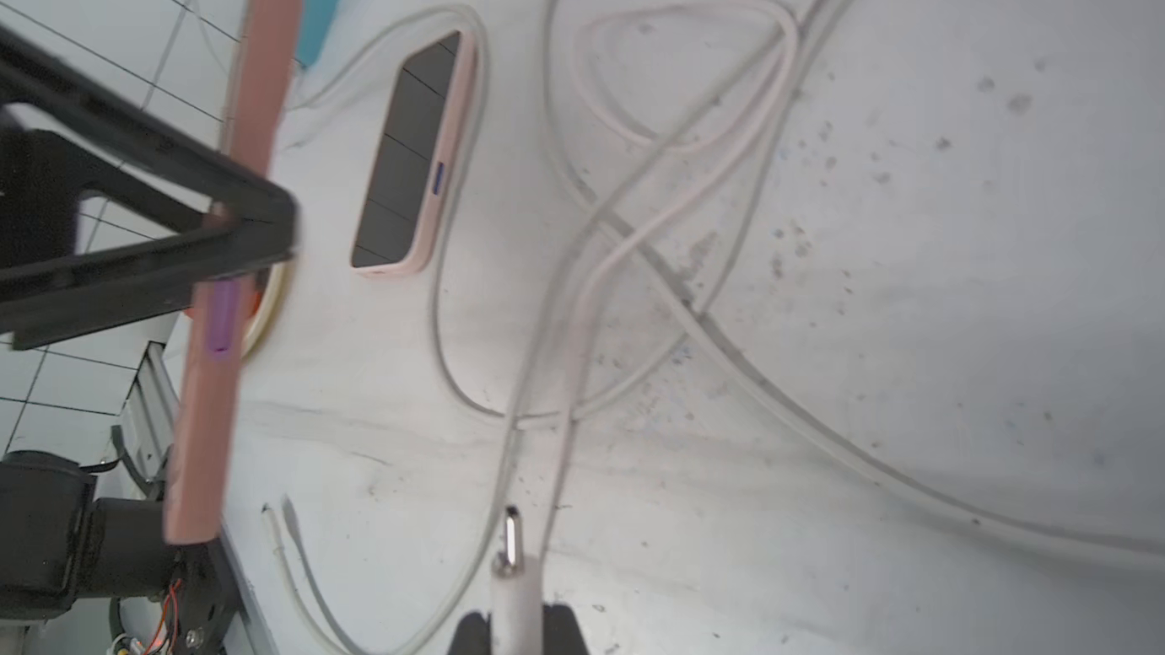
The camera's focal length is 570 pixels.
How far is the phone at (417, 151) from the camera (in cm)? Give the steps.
Physical size ~ 15.2 cm
Edge pixels: (386, 275), (446, 36)
Apparent size = sqrt((446 - 386)**2 + (275 - 36)**2) = 246 px
Depth = focal length * physical size / apparent size = 570 * 15.2 / 246 = 35.2 cm
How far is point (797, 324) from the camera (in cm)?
18.1
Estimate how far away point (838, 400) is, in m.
0.167
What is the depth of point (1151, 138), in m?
0.137
